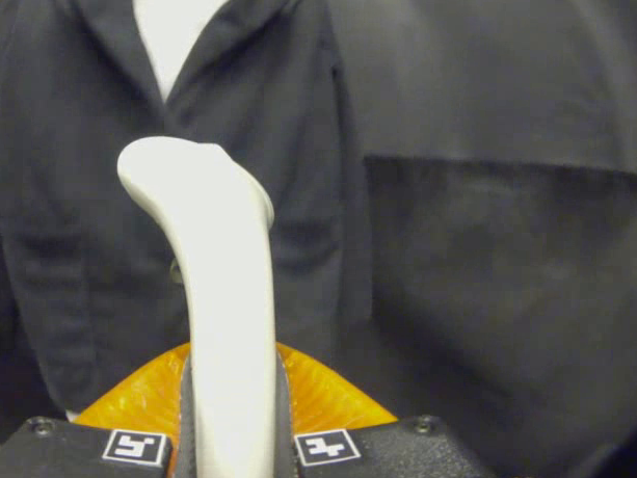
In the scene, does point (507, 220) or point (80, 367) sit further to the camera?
point (507, 220)

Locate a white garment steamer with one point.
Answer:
(215, 270)

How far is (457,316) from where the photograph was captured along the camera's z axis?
18.98 inches

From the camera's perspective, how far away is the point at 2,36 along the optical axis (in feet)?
0.455

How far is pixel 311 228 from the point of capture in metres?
0.332

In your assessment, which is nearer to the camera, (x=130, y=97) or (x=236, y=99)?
(x=130, y=97)

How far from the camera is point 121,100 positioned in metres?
0.212

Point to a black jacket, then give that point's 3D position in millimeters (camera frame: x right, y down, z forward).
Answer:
(55, 177), at (-208, -55, 203)

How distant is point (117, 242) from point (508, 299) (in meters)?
0.490

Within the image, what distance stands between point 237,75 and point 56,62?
0.562 feet

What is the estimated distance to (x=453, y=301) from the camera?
0.483 meters

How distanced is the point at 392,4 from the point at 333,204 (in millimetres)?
422

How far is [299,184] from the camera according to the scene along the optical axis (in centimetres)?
32.5

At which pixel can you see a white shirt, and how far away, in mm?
[179,11], 232 mm

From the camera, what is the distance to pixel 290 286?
1.088 ft

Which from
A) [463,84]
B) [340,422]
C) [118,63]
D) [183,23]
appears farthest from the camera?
[463,84]

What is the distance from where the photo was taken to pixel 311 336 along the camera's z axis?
0.349 metres

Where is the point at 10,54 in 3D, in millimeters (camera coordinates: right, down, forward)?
(-255, -184, 148)

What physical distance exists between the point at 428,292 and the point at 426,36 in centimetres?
44.9

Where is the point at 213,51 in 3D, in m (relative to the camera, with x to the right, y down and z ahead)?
(-0.086, -0.195, 0.247)
